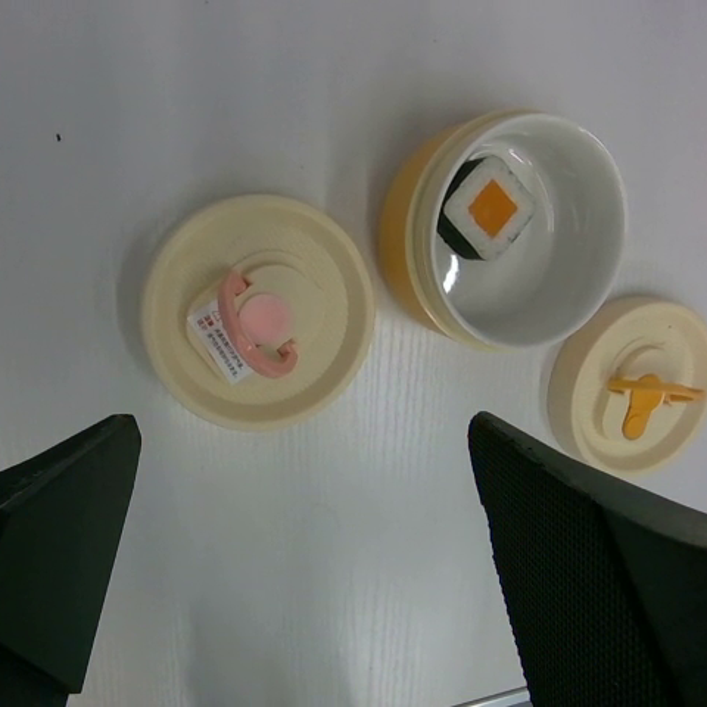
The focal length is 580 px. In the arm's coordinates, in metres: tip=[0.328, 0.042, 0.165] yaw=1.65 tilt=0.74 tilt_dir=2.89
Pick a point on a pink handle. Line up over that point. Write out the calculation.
Pink handle: pixel (233, 286)
Where the gripper would land: (225, 349)
Offset right in the picture ≈ 0.004 m
Offset up in the picture ≈ 0.029 m
Picture right, in the arm's axes = (cos(yaw), sin(yaw)) = (cos(1.65), sin(1.65)) = (-0.079, 0.997)
Picture up, in the arm's axes = (-sin(yaw), cos(yaw)) = (-0.997, -0.079)
Move = offset right × picture right + offset up × picture up = 0.004 × (-0.079, 0.997) + 0.029 × (-0.997, -0.079) = (-0.029, 0.002) m
Target = tip + move = (0.328, 0.042) + (-0.029, 0.002) = (0.299, 0.044) m
Length of the move = √((-0.029)² + 0.002²) = 0.029 m
Lined up before the move (within 0.02 m)? 0.029 ≥ 0.02, so no
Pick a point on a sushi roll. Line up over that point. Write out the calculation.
Sushi roll: pixel (488, 206)
Where the gripper would land: (225, 349)
Offset right in the picture ≈ 0.129 m
Offset up in the picture ≈ 0.065 m
Picture right, in the arm's axes = (cos(yaw), sin(yaw)) = (cos(1.65), sin(1.65)) = (-0.079, 0.997)
Picture up, in the arm's axes = (-sin(yaw), cos(yaw)) = (-0.997, -0.079)
Move = offset right × picture right + offset up × picture up = 0.129 × (-0.079, 0.997) + 0.065 × (-0.997, -0.079) = (-0.075, 0.123) m
Target = tip + move = (0.328, 0.042) + (-0.075, 0.123) = (0.253, 0.165) m
Length of the move = √((-0.075)² + 0.123²) = 0.144 m
Lined up before the move (within 0.02 m)? 0.144 ≥ 0.02, so no
